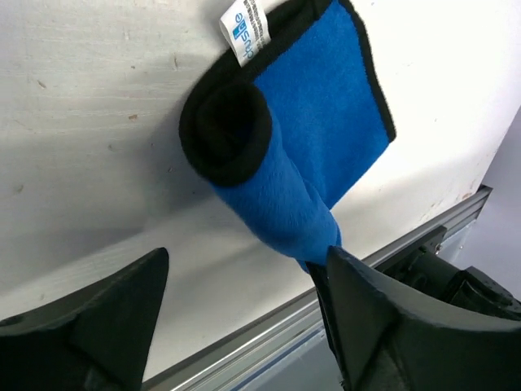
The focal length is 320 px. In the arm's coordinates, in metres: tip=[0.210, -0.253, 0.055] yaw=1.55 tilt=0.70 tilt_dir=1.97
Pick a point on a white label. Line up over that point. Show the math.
White label: pixel (242, 24)
Going straight down, the gripper lands at: (200, 205)
Gap right in the picture ≈ 0.030 m
Gap up in the picture ≈ 0.090 m
Picture right, in the arm's axes = (cos(yaw), sin(yaw)) = (cos(1.55), sin(1.55)) = (0.021, 1.000)
Picture up, in the arm's axes = (-sin(yaw), cos(yaw)) = (-1.000, 0.021)
Move = gap right × picture right + gap up × picture up = 0.030 × (0.021, 1.000) + 0.090 × (-1.000, 0.021) = (-0.089, 0.032) m
Goal = tip + move = (0.210, -0.253) + (-0.089, 0.032) = (0.121, -0.221) m
Distance to move = √((-0.089)² + 0.032²) = 0.095 m
Lined up already (within 0.02 m)? 0.095 ≥ 0.02, so no
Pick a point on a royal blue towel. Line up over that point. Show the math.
Royal blue towel: pixel (281, 160)
Going straight down, the gripper lands at: (200, 205)
Gap right in the picture ≈ 0.028 m
Gap up in the picture ≈ 0.035 m
Picture right, in the arm's axes = (cos(yaw), sin(yaw)) = (cos(1.55), sin(1.55)) = (0.021, 1.000)
Picture up, in the arm's axes = (-sin(yaw), cos(yaw)) = (-1.000, 0.021)
Move = gap right × picture right + gap up × picture up = 0.028 × (0.021, 1.000) + 0.035 × (-1.000, 0.021) = (-0.034, 0.029) m
Goal = tip + move = (0.210, -0.253) + (-0.034, 0.029) = (0.176, -0.224) m
Distance to move = √((-0.034)² + 0.029²) = 0.045 m
Lined up already (within 0.02 m)? 0.045 ≥ 0.02, so no
